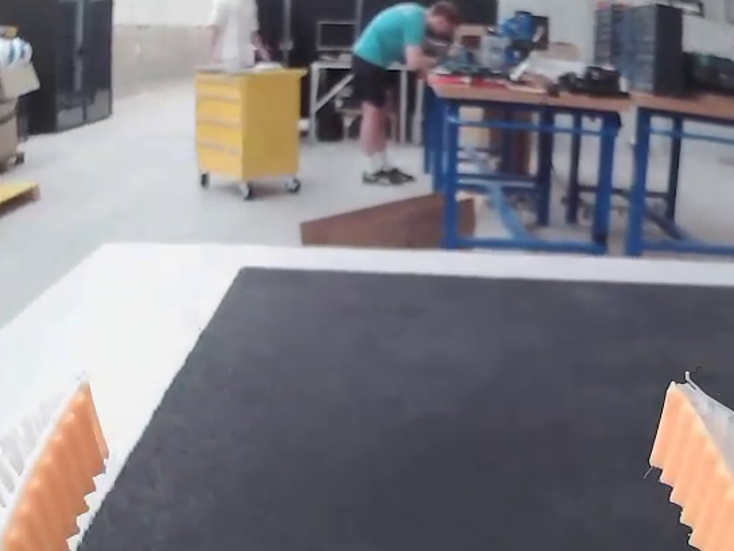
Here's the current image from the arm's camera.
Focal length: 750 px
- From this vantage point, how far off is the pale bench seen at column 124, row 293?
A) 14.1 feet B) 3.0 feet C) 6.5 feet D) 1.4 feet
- B
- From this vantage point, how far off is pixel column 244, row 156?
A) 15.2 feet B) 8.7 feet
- A
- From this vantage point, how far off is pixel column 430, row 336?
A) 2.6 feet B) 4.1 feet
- A
